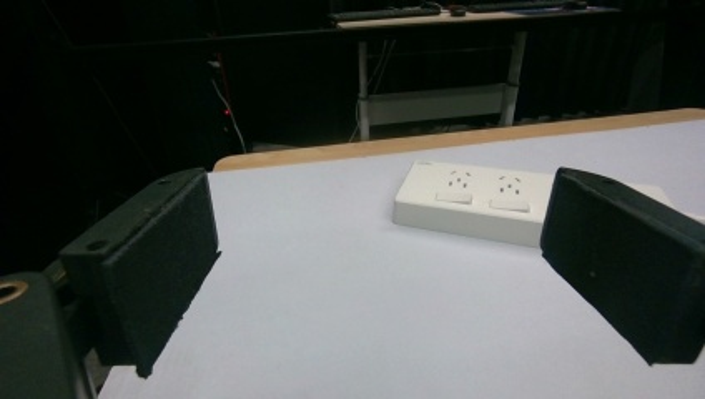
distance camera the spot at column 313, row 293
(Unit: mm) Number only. 250
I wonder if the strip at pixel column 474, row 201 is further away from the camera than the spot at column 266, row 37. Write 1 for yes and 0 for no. 0
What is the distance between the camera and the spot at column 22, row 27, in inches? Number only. 36.3
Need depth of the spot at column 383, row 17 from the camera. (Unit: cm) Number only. 129.2
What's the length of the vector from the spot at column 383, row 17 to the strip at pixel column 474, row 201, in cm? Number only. 118.7
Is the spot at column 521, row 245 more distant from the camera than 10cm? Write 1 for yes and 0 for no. 1
